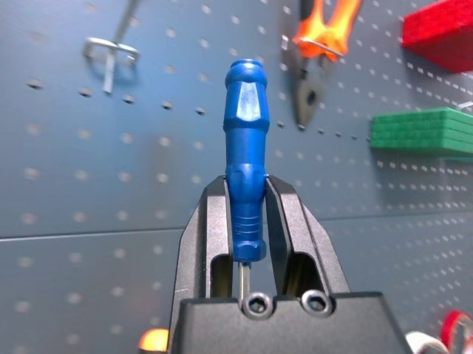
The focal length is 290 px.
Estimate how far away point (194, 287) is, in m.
0.075
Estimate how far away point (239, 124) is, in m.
0.120
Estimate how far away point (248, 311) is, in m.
0.062
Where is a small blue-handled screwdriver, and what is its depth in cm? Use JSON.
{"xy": [246, 178], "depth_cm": 11.9}
